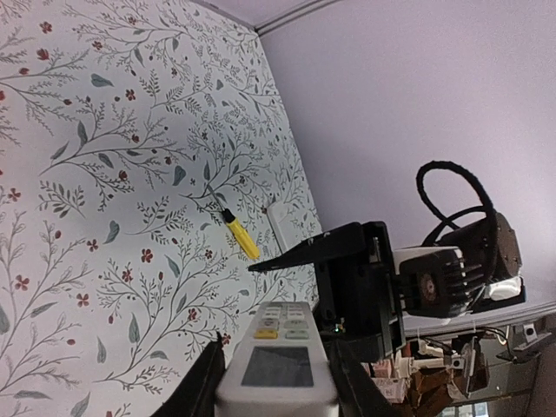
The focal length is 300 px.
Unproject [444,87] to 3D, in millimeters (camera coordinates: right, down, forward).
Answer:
(428, -296, 627)

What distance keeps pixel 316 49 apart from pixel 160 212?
0.647m

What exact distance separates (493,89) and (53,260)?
0.898 m

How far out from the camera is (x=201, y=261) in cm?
38.1

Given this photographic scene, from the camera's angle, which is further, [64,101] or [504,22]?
[504,22]

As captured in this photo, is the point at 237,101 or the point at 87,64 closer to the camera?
the point at 87,64

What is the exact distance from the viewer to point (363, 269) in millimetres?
204

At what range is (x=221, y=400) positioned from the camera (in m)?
0.066

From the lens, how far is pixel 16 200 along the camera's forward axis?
0.620ft

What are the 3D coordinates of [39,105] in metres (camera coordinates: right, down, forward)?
(-0.232, -0.097, 0.217)

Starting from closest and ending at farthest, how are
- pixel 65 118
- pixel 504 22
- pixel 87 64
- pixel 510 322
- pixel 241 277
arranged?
pixel 65 118 → pixel 87 64 → pixel 241 277 → pixel 504 22 → pixel 510 322

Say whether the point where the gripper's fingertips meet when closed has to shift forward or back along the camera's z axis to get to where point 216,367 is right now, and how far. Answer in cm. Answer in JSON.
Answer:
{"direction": "back", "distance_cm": 1.7}

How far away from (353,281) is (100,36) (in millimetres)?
399

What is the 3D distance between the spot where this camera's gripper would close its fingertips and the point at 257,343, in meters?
0.019

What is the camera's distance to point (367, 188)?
30.44 inches

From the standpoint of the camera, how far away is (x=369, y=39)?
67.7cm

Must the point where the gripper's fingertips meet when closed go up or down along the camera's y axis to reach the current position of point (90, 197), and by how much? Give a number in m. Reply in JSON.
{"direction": "up", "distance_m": 0.059}

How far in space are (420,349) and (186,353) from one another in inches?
51.88

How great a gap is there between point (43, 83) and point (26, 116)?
4.4 centimetres

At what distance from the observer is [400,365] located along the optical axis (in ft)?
4.146

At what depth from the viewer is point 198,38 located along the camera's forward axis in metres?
0.481

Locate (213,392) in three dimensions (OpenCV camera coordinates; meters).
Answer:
(-0.017, 0.051, 0.069)

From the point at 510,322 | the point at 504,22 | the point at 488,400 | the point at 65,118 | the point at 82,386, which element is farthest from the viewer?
the point at 488,400

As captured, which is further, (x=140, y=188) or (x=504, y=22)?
(x=504, y=22)

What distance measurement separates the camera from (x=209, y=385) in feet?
0.223

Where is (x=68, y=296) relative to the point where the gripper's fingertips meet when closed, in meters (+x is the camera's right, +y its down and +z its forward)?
(-0.188, 0.032, 0.121)

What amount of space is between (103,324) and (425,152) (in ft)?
2.470
